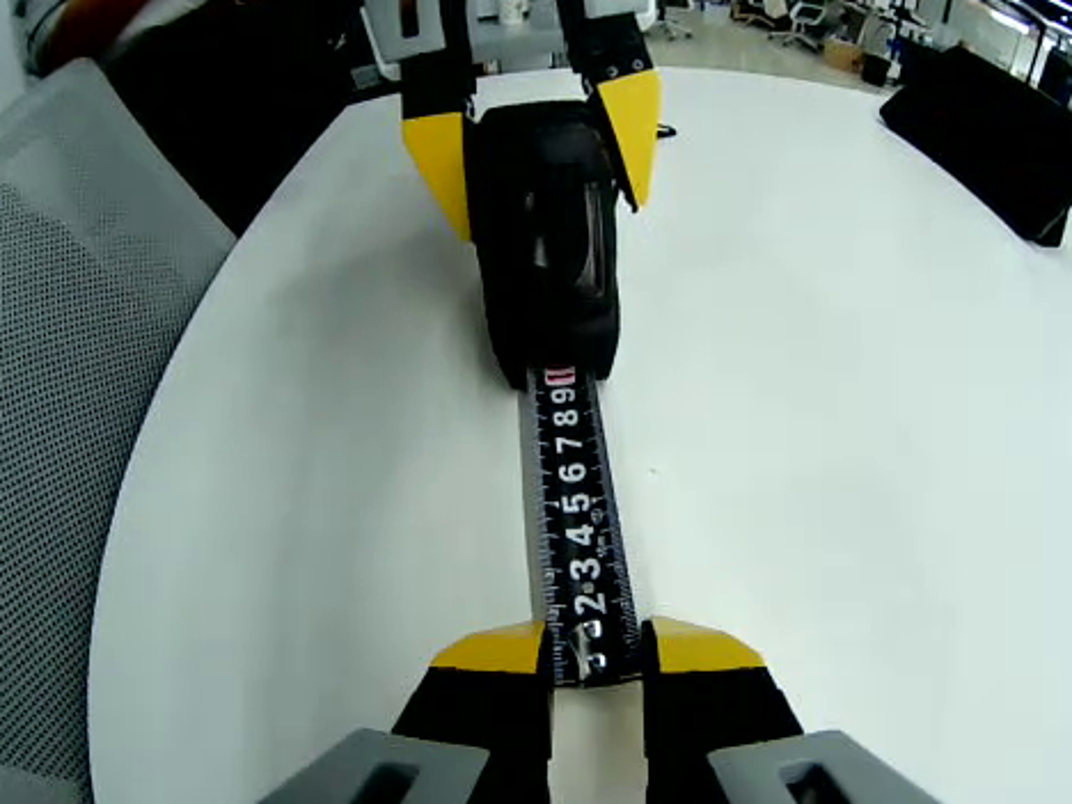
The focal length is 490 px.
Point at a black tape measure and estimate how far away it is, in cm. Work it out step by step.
Position in the image: (582, 564)
Edge pixels: (538, 531), (617, 521)
Apparent size = sqrt((617 - 538)**2 + (531 - 521)**2) = 80 px
True size ~ 2.2 cm
Depth = focal length * true size / apparent size = 490 * 2.2 / 80 = 13.5 cm
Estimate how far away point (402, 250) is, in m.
0.236
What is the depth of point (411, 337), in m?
0.196
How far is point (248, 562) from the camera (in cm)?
13.4
